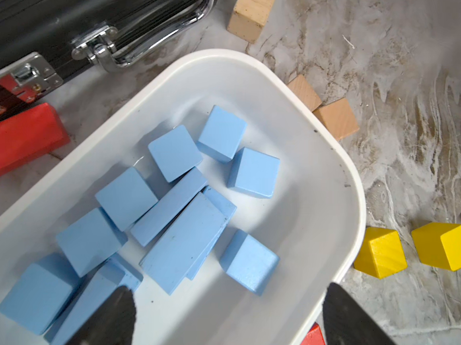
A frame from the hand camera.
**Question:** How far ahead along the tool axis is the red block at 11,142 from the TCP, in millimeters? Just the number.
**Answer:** 103

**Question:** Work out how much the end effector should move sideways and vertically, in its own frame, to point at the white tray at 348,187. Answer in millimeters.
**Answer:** 82 to the right and 21 down

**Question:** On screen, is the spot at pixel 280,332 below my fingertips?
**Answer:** Yes.

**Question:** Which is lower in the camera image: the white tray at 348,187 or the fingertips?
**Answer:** The fingertips.

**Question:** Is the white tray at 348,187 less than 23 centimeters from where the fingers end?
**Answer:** Yes.

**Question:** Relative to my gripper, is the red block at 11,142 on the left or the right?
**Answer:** left

